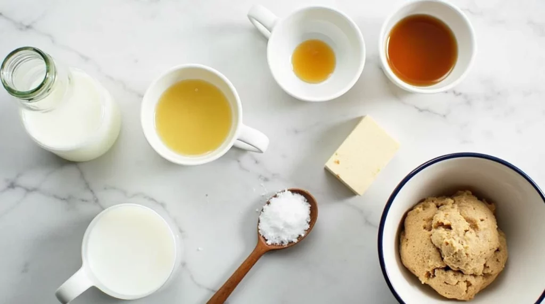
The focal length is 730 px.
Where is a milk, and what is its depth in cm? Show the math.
Location: (75, 119)
Edge pixels: (27, 132), (117, 109)
Apparent size = sqrt((117 - 27)**2 + (132 - 109)**2) = 93 px
Real size ~ 7.3 cm
Depth = focal length * real size / apparent size = 730 * 7.3 / 93 = 57.3 cm
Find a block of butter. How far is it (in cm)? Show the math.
Location: (362, 155)
Edge pixels: (343, 182), (381, 127)
Apparent size = sqrt((381 - 343)**2 + (182 - 127)**2) = 67 px
Real size ~ 5.5 cm
Depth = focal length * real size / apparent size = 730 * 5.5 / 67 = 59.9 cm
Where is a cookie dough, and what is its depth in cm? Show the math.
Location: (454, 244)
Edge pixels: (410, 210), (495, 278)
Apparent size = sqrt((495 - 410)**2 + (278 - 210)**2) = 109 px
Real size ~ 8.2 cm
Depth = focal length * real size / apparent size = 730 * 8.2 / 109 = 54.9 cm
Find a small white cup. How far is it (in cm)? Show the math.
Location: (230, 92)
Edge pixels: (146, 92), (268, 144)
Apparent size = sqrt((268 - 146)**2 + (144 - 92)**2) = 133 px
Real size ~ 10.6 cm
Depth = focal length * real size / apparent size = 730 * 10.6 / 133 = 58.2 cm
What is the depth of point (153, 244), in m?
0.604
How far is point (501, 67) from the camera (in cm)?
63.0
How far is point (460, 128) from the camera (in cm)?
62.9
